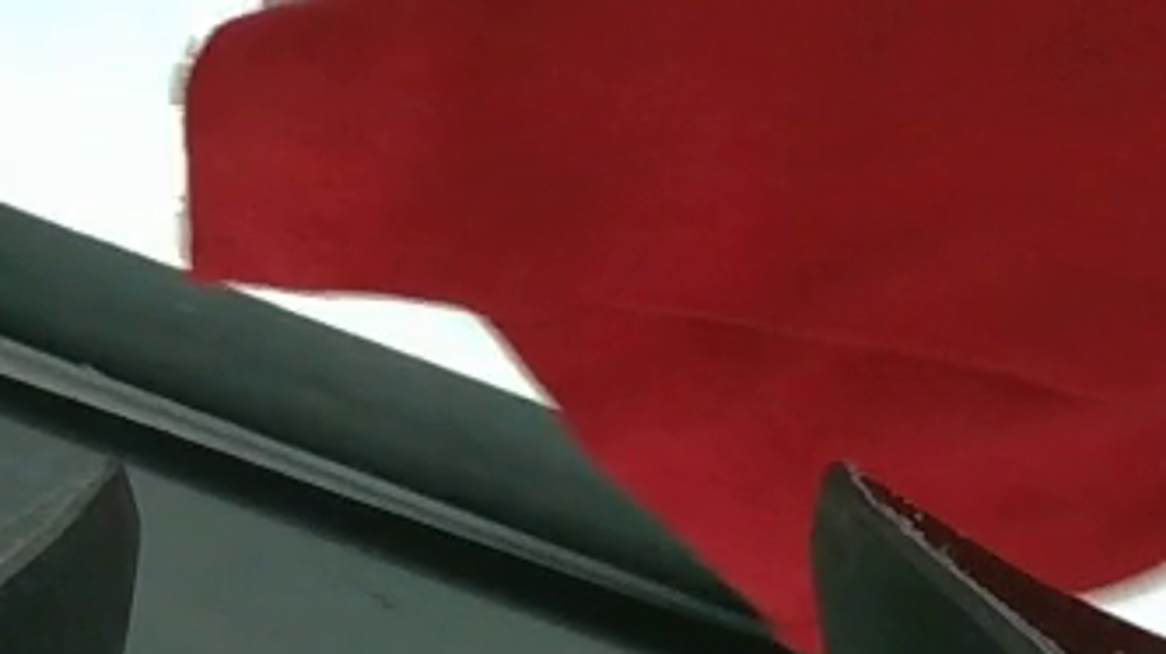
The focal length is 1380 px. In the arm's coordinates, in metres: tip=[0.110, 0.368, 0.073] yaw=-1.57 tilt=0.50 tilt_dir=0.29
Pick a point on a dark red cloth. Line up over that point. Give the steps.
Dark red cloth: at (1104, 166)
Where the gripper would land: (533, 306)
Offset right in the image ≈ 0.076 m
Offset up in the image ≈ 0.025 m
Image right, in the arm's axes = (cos(yaw), sin(yaw)) = (cos(-1.57), sin(-1.57)) = (0.001, -1.000)
Image up, in the arm's axes = (-sin(yaw), cos(yaw)) = (1.000, 0.001)
Move = offset right · image right + offset up · image up = 0.076 · (0.001, -1.000) + 0.025 · (1.000, 0.001) = (0.025, -0.076) m
Goal = tip + move = (0.110, 0.368) + (0.025, -0.076) = (0.135, 0.292) m
Distance to move = √(0.025² + (-0.076)²) = 0.080 m
Lined up before the move (within 0.02 m)? 0.080 ≥ 0.02, so no
